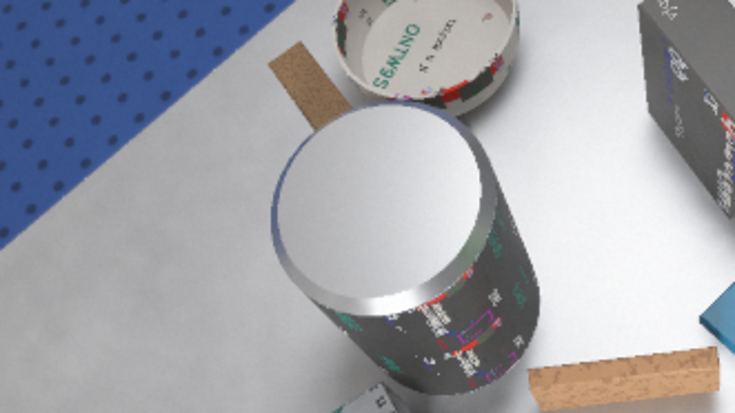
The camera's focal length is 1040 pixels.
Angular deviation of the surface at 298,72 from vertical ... 90 deg
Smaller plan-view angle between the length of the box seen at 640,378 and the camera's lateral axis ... 2 deg
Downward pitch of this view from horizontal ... 61 deg
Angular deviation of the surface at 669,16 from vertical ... 89 deg
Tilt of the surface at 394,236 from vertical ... 90 deg
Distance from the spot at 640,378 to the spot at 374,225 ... 0.11 meters
